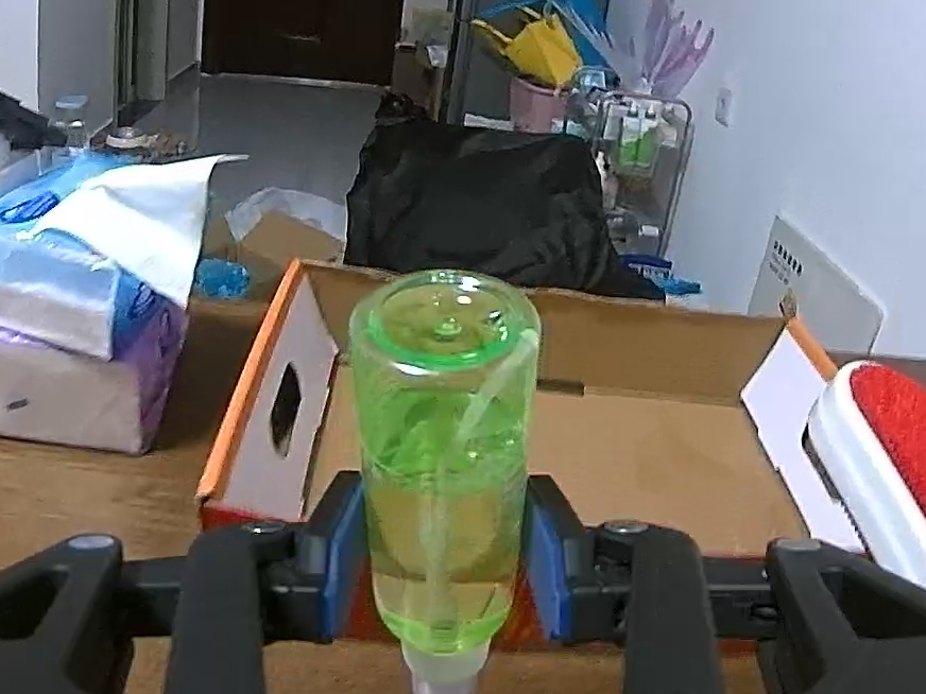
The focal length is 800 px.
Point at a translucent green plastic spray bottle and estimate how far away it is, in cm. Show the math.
Position in the image: (442, 347)
Opposite edges: (364, 491), (525, 491)
Size in pixels = 525 - 364 = 161 px
Actual size ≈ 2.7 cm
Distance = focal length × actual size / size in pixels = 800 × 2.7 / 161 = 13.4 cm
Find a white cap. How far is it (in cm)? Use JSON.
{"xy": [442, 677], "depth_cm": 16.4}
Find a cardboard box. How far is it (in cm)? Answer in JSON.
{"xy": [642, 429], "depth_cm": 49.2}
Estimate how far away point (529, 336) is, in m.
0.126
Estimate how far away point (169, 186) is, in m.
0.404
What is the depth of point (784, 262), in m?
1.455
